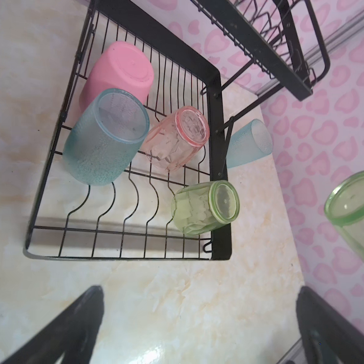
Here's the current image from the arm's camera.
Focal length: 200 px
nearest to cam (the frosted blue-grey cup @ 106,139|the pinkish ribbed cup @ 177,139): frosted blue-grey cup
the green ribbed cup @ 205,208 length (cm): 12
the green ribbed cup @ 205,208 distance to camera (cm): 30
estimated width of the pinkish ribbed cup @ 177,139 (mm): 71
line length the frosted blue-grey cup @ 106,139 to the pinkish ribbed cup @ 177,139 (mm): 118
